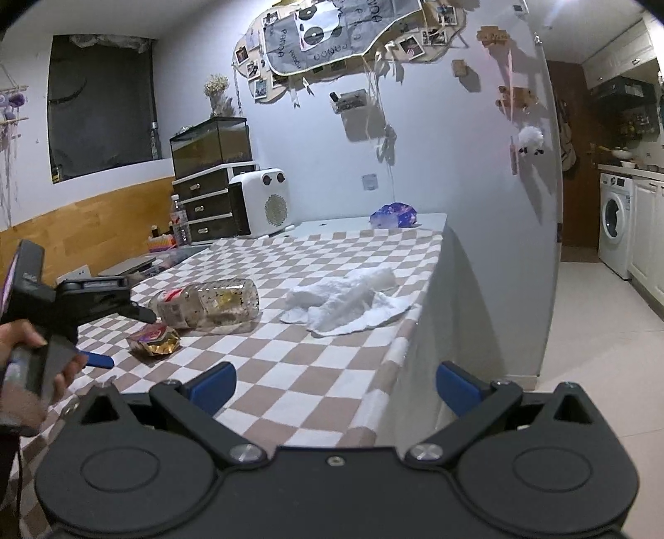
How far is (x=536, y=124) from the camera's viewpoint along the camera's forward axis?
739 mm

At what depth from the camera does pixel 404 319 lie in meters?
0.349

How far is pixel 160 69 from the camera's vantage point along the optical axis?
3.855 feet

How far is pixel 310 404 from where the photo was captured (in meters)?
0.254

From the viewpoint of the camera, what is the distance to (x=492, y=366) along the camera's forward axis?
3.741 feet

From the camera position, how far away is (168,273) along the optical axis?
0.765 meters

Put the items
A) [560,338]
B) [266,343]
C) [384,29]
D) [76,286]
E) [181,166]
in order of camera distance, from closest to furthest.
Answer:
[76,286], [266,343], [384,29], [181,166], [560,338]

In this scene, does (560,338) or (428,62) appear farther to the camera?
(560,338)

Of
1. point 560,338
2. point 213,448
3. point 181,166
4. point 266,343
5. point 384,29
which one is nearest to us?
point 213,448

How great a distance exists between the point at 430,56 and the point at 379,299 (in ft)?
2.979

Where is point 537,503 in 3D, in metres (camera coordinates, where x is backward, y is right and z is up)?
(-0.035, 0.034, -0.037)

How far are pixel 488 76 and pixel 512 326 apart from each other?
908 mm

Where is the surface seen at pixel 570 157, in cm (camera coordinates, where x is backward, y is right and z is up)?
(-215.8, 222.8, 125.6)

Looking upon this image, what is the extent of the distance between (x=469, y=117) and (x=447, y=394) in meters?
1.009

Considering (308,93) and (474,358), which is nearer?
(308,93)

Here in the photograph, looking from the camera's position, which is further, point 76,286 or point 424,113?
point 424,113

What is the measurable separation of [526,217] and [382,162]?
53.3cm

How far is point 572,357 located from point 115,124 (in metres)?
2.554

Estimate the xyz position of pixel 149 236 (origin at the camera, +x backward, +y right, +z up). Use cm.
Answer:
(-128.1, -91.4, 24.9)

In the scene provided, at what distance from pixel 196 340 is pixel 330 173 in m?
0.886

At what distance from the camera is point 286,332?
385 mm

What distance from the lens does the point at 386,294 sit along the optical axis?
443mm

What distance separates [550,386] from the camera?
3.522 ft
